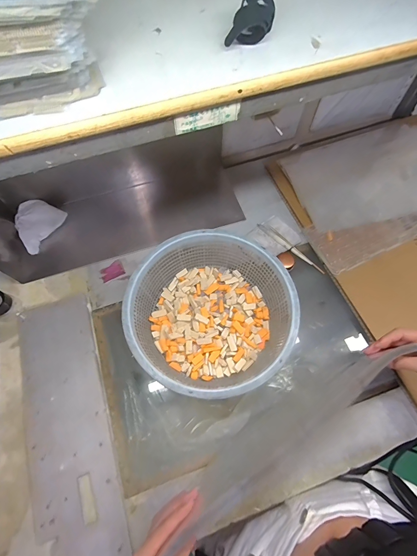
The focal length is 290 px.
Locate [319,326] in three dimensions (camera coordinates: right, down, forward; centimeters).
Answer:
(19.6, 8.6, 50.7)

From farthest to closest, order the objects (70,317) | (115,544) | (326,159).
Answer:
(326,159)
(70,317)
(115,544)

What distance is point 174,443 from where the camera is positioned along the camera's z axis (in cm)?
43.4

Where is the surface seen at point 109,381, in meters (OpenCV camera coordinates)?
(-0.161, 0.168, 0.467)

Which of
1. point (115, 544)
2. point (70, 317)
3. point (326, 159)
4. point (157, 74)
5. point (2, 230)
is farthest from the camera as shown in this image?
point (326, 159)

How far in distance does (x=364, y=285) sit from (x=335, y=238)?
103 millimetres

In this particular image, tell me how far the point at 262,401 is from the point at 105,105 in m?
0.439

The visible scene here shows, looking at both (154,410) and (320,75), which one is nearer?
(320,75)

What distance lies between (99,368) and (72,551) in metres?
0.229

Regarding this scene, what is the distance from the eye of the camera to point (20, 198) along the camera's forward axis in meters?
0.572

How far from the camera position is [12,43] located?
0.606 ft

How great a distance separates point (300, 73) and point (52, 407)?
529 millimetres

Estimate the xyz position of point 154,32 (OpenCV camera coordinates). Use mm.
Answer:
(-49, -224, 260)

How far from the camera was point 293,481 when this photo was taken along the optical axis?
409 millimetres

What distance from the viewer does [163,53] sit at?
0.819ft

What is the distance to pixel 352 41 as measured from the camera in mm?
761

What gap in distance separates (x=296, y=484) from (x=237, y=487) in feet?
0.276

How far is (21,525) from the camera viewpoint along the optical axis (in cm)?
38.4

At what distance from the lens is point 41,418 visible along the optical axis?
0.433 metres

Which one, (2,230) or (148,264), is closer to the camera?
(148,264)

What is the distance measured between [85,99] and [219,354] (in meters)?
0.378

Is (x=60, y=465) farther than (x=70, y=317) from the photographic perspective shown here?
No

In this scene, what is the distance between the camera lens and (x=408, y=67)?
11.03 inches
